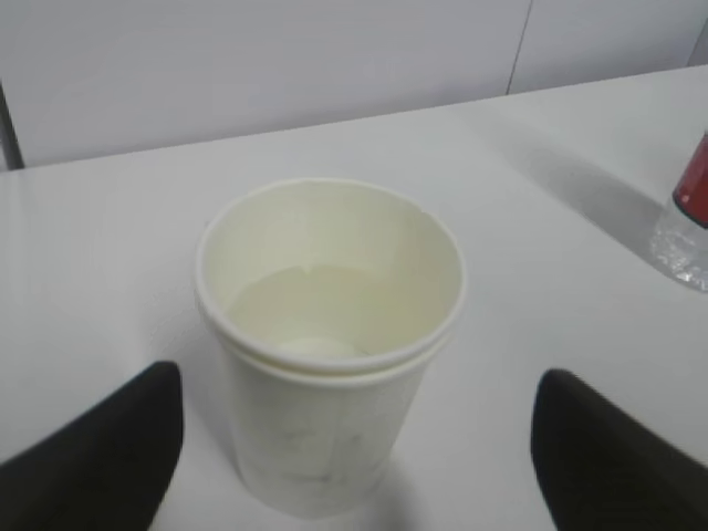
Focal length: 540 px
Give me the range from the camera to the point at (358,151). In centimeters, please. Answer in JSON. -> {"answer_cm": 37.3}
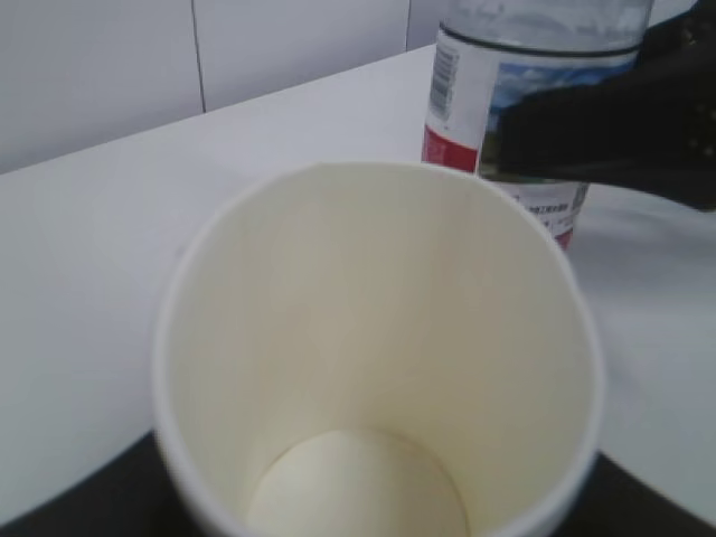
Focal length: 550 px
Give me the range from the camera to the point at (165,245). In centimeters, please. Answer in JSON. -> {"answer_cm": 28.2}
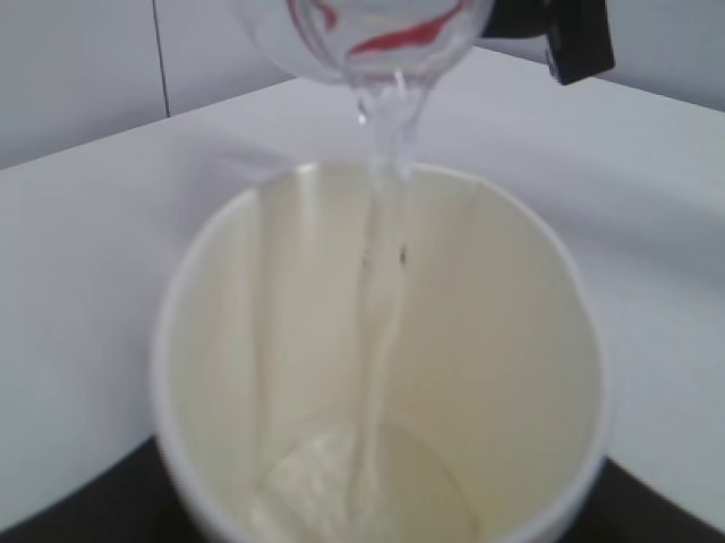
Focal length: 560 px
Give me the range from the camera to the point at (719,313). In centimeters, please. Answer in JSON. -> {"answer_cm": 27.4}
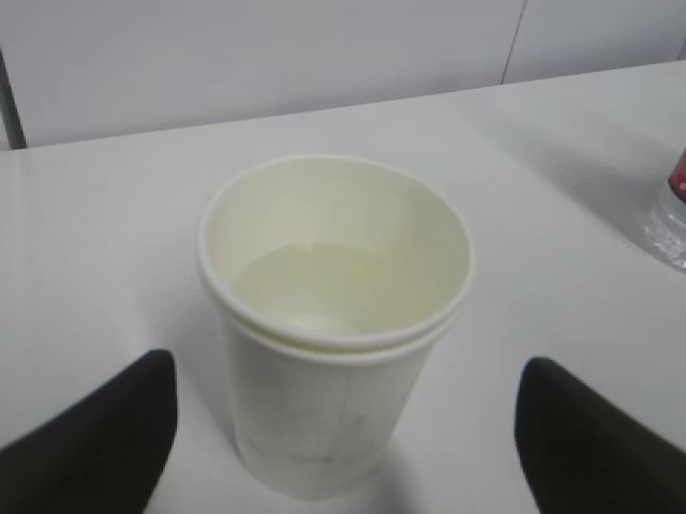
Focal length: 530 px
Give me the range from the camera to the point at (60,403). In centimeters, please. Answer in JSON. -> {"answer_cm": 18.1}
